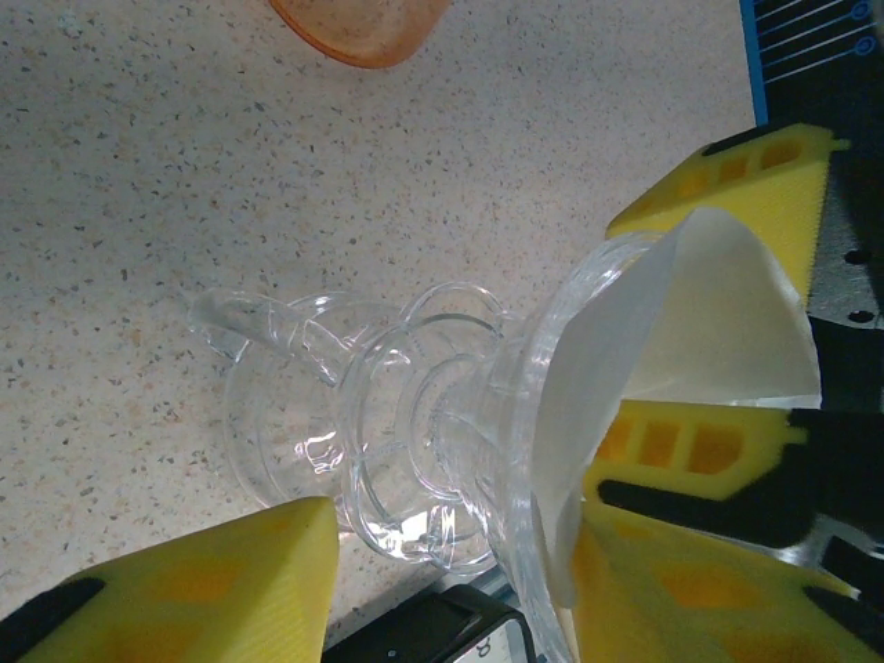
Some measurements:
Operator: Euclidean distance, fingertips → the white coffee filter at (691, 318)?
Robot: 87 mm.
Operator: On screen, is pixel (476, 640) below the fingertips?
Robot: Yes.
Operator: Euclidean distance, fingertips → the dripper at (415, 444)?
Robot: 192 mm.
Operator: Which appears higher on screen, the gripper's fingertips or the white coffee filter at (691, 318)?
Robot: The white coffee filter at (691, 318).
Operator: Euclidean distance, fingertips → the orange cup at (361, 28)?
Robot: 273 mm.
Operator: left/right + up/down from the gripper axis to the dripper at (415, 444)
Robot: 18 mm to the left; 109 mm down.
